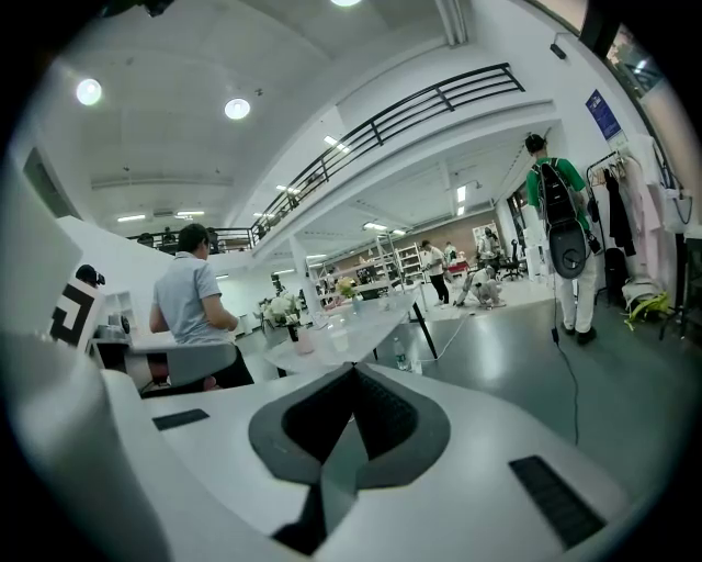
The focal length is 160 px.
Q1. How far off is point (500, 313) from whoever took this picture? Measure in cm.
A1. 199.7 cm.

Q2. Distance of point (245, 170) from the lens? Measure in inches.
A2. 151.6 in.

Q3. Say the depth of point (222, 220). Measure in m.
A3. 4.818 m.

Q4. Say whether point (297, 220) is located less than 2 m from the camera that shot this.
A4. No.

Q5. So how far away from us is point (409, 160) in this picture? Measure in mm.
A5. 2009 mm.

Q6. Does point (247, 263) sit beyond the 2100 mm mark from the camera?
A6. Yes.

